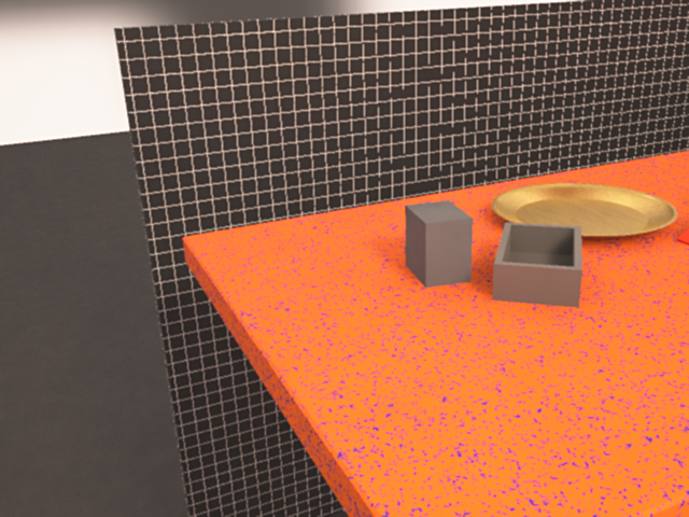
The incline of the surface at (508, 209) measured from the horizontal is 21 deg.
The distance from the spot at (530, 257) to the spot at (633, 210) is 188 mm.
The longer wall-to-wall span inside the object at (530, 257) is 89 mm.
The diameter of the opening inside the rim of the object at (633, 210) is 173 mm.
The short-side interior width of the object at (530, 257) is 53 mm.
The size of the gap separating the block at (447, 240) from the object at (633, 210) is 89 mm.
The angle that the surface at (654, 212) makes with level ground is 20 deg.
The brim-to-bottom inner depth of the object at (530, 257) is 25 mm.
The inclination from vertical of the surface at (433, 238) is 0 deg.
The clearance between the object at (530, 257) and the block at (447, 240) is 21 mm.
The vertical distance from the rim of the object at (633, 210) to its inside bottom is 10 mm.
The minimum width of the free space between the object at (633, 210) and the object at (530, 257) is 25 mm.
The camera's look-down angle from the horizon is 21 deg.
